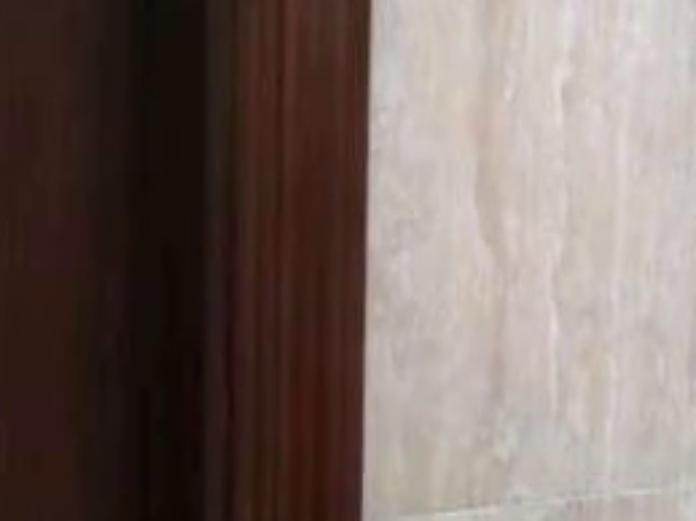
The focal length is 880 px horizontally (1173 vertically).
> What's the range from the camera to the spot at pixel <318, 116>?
Close to 41.1 cm.
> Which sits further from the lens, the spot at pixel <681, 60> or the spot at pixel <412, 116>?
Farther: the spot at pixel <681, 60>
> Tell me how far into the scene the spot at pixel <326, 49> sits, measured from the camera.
The depth is 41.1 cm.
